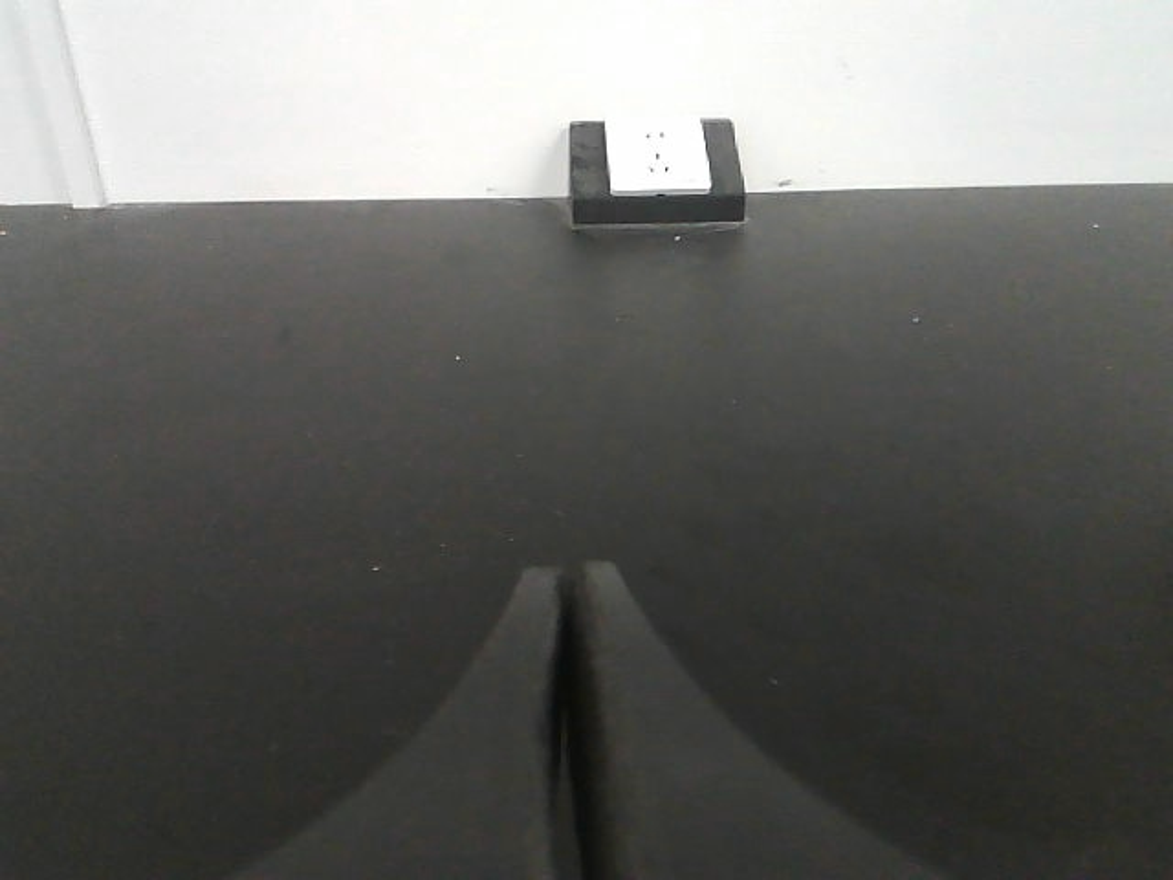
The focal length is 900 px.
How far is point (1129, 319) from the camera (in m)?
0.58
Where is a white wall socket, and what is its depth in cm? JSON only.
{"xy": [657, 156], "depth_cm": 77.9}
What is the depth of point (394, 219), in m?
0.79
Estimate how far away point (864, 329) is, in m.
0.58
